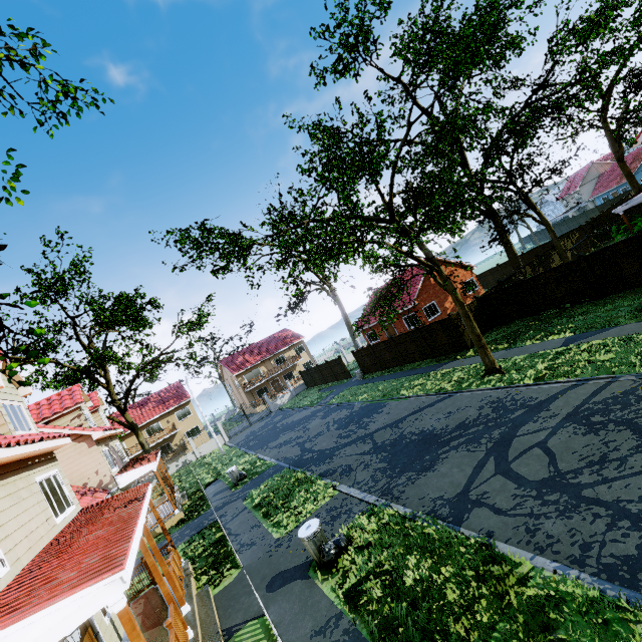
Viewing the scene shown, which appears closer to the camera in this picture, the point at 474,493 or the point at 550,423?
the point at 474,493

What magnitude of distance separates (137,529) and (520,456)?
936 cm

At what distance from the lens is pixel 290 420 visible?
29.2 meters

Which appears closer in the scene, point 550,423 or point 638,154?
point 550,423

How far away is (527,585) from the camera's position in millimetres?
5363

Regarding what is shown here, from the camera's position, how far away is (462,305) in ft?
48.6

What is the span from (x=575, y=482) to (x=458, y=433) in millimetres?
4507

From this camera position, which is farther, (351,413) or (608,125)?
(608,125)

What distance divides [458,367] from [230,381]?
43.5 metres

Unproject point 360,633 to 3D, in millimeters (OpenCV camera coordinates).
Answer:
(741, 5841, 6000)

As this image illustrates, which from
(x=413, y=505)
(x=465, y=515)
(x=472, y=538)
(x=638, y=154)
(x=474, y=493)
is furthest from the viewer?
(x=638, y=154)

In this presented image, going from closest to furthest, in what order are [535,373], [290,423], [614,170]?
[535,373], [290,423], [614,170]

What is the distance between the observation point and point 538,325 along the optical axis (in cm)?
1720

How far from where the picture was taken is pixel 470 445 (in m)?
10.2

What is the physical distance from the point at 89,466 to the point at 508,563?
19157 mm

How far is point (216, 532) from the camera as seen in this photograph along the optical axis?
1387cm

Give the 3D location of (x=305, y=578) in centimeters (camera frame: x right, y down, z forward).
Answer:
(-40, 658, 820)

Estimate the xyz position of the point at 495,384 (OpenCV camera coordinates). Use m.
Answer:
(7.31, 2.68, 13.48)

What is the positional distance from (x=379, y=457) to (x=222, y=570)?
21.7 ft

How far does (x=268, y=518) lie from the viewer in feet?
41.3

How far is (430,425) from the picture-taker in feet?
43.0

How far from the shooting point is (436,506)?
8.42 m

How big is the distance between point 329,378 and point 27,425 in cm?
2860
